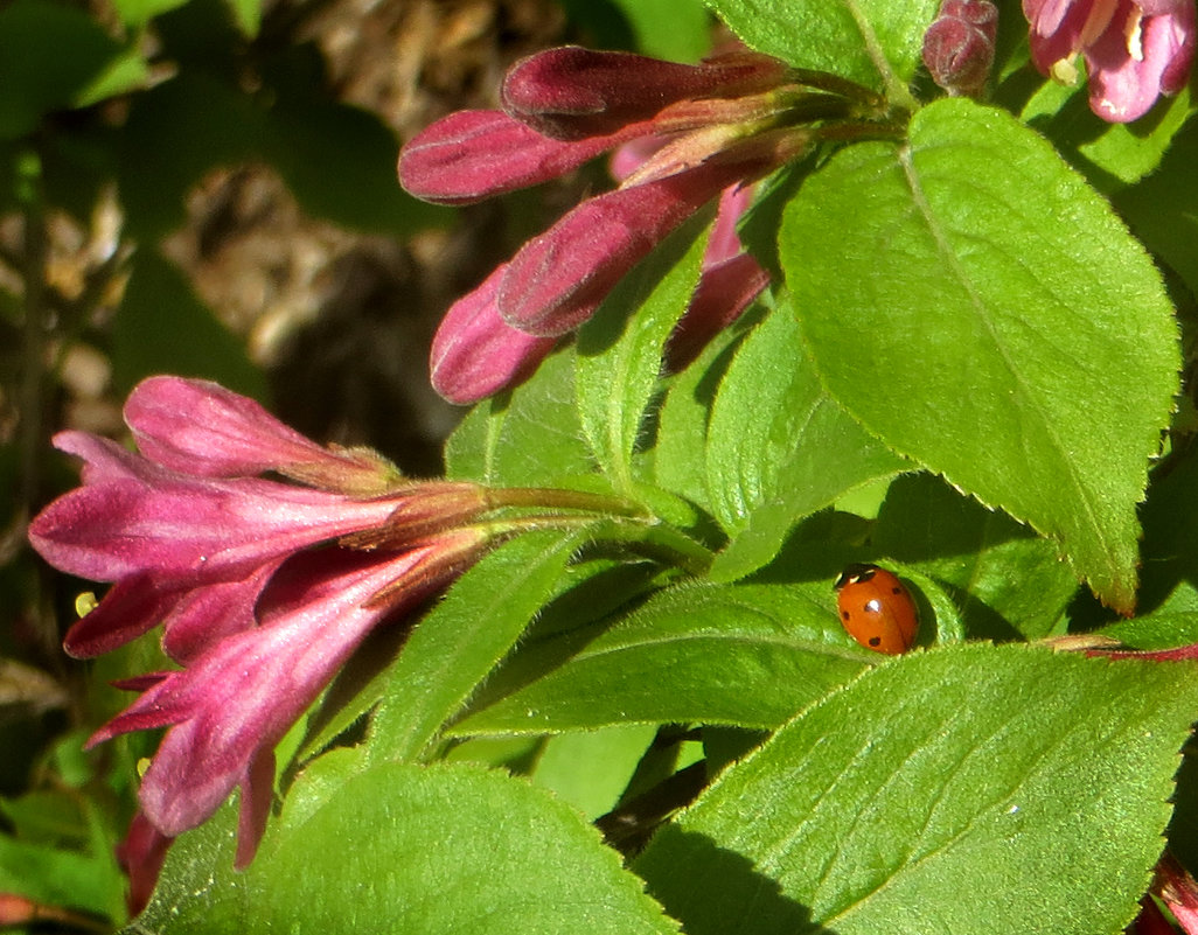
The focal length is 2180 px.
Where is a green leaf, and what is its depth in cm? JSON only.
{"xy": [993, 326], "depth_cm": 14.3}
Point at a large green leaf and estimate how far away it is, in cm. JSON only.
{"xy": [409, 866], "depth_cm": 13.9}
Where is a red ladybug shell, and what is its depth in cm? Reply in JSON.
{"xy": [876, 609], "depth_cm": 15.3}
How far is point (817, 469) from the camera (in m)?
0.153
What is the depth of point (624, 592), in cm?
16.4
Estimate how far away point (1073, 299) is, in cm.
14.4
